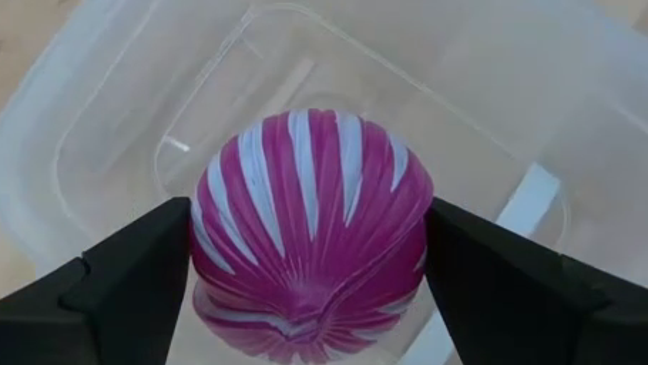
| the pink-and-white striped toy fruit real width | 4.8 cm. |
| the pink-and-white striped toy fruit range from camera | 8.8 cm. |
